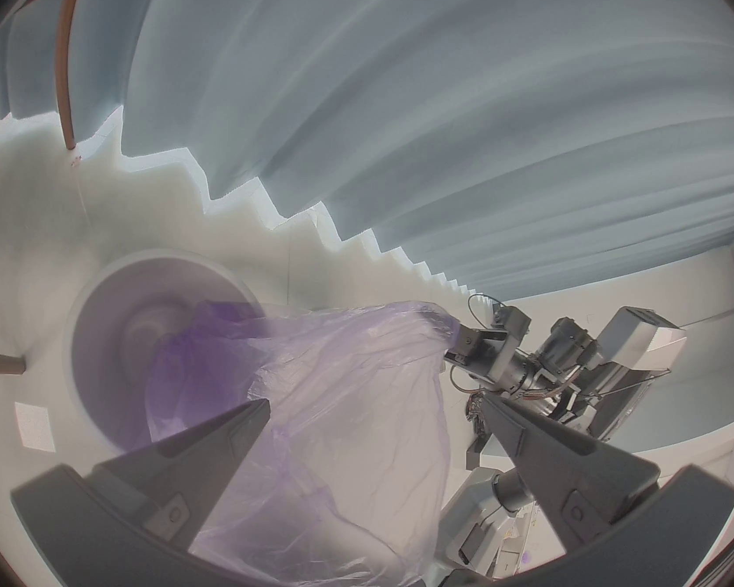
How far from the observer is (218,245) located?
44.9 centimetres

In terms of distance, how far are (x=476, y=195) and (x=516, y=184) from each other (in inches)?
4.57

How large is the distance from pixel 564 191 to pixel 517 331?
0.539m

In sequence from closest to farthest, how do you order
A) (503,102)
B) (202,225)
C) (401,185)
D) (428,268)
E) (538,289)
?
(503,102) < (202,225) < (401,185) < (428,268) < (538,289)

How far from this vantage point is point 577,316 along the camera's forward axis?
5.251 ft

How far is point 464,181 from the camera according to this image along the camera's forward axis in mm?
441

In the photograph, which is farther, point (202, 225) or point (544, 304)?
point (544, 304)

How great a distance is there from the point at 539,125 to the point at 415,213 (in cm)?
44.6

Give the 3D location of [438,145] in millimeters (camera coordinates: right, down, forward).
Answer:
(154, -322, 428)

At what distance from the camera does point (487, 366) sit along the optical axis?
0.654 feet

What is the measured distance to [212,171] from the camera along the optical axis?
1.241 feet

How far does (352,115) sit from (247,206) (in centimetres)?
34.1

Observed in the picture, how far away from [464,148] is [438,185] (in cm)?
9.9

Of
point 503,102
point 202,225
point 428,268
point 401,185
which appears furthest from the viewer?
point 428,268

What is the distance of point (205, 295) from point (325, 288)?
1.321 feet

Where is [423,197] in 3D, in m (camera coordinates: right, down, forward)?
(0.133, -0.227, 0.502)

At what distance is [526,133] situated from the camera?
0.328 m

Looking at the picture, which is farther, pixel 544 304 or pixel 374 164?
pixel 544 304

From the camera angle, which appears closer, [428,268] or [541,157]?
[541,157]

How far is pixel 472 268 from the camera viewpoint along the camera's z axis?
3.728 feet

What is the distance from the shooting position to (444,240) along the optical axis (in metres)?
0.846

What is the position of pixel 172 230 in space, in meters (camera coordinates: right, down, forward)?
(-0.400, -0.127, 0.374)

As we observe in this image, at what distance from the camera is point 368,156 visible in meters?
0.369
